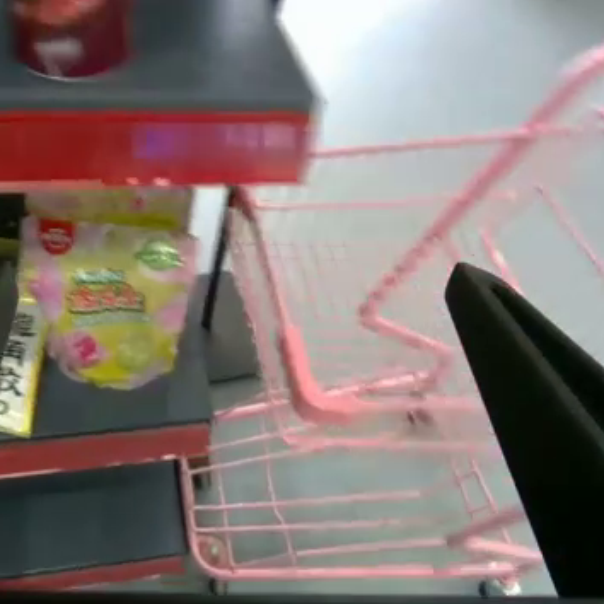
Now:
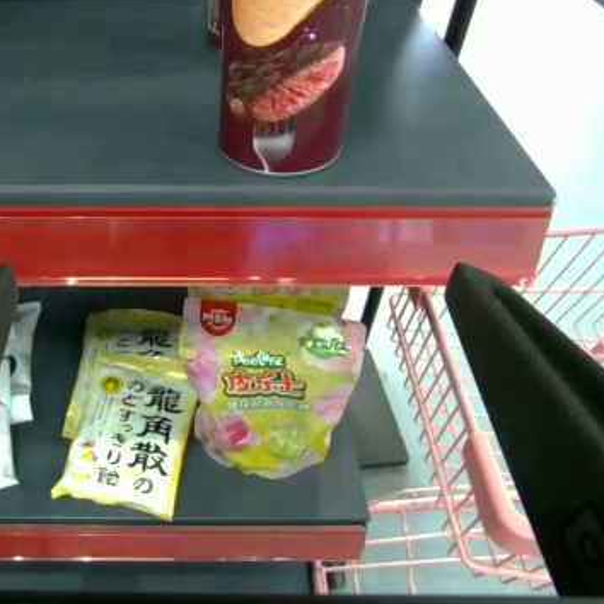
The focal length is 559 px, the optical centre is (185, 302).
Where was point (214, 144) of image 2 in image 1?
[4, 47]
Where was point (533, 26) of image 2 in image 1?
out of view
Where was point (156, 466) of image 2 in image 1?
[10, 388]
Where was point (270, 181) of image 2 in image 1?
[61, 86]
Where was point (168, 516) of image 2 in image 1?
[26, 433]
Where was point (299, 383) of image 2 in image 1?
[138, 295]
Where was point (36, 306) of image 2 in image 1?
out of view
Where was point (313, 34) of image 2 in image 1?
out of view
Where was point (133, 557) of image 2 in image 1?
out of view
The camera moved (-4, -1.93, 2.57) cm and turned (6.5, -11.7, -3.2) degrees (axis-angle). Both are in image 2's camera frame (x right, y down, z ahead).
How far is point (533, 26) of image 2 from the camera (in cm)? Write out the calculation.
In image 1: out of view, so can't triangulate
Depth ~ 276.8 cm
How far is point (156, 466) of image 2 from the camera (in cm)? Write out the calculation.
In image 1: (10, 388)
Lens distortion: small
Corrected for the turn = (10, 388) rotated by (-6.5, 11.7, 3.2) degrees = (121, 443)
Shift in x = 121 - 156 = -35 px
Pixels from centre = 121 - 185 = -64 px
Depth = (focal length * move right - pixels from centre * move ahead) / shift = (559 * (-4) - (-64) * 2.57) / (-35) = (-2236 - (-164.48)) / (-35) = -2071.52 / (-35) = 59.2 cm
